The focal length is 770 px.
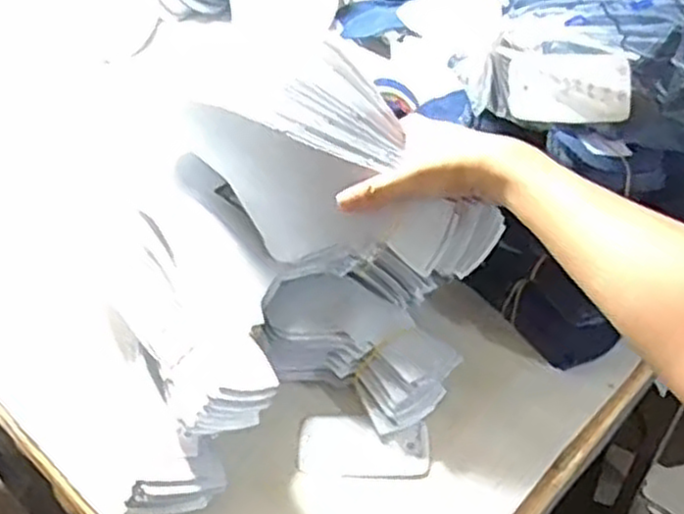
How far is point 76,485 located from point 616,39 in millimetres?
533

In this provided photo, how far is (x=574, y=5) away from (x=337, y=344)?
341 millimetres

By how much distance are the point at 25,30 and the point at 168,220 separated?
52.7 cm

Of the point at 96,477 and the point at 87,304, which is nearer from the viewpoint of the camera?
the point at 96,477

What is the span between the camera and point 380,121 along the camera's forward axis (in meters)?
0.649

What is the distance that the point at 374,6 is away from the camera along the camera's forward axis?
101.6cm

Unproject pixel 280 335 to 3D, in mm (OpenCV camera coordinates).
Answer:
(-51, 66, 645)

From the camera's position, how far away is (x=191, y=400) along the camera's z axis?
588 millimetres

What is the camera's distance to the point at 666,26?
1.872 feet

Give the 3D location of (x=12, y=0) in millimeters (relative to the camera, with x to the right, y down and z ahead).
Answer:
(-485, -377, 1126)

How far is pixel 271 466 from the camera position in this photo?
61.2 cm

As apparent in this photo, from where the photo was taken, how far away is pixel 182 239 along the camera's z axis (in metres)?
0.675

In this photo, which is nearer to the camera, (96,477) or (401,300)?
(96,477)

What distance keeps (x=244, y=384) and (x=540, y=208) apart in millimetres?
253

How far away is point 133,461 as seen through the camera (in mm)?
586

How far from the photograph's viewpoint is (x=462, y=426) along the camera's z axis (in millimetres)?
640

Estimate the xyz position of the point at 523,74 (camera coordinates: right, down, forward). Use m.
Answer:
(0.154, -0.155, 0.651)

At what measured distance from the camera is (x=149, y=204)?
2.346ft

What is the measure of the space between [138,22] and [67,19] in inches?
3.75

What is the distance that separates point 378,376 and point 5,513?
345 mm
